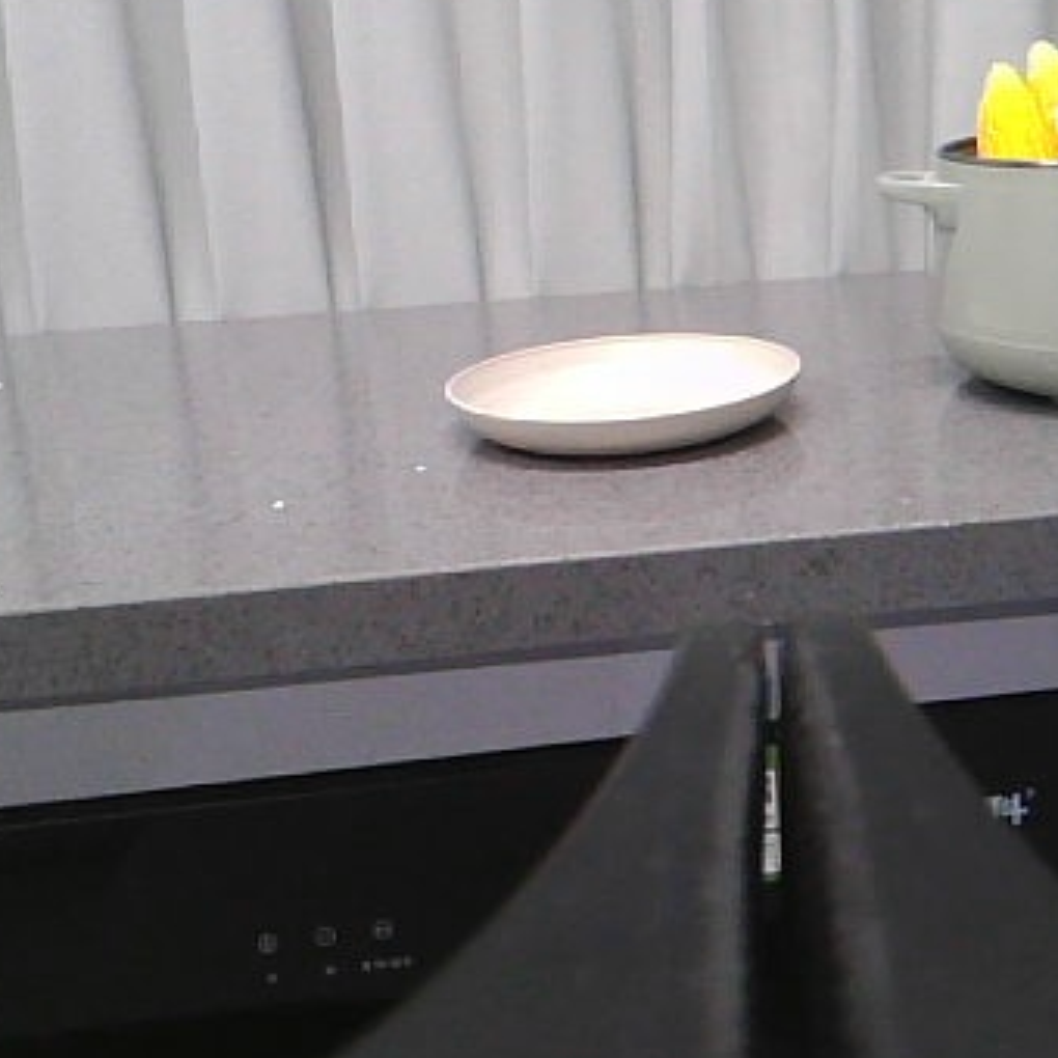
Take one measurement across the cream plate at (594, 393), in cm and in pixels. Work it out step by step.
True span ≈ 18.9 cm
Opposite edges: (446, 393), (785, 393)
Apparent span = 785 - 446 = 339 px
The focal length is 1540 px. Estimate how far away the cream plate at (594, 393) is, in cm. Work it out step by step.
Distance from the camera = focal length × true span / apparent span = 1540 × 18.9 / 339 = 85.9 cm
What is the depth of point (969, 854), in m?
0.083
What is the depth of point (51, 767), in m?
0.641
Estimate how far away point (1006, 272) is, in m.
0.803
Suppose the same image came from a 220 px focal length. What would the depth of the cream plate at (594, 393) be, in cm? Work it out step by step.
Distance from the camera = focal length × true span / apparent span = 220 × 18.9 / 339 = 12.3 cm
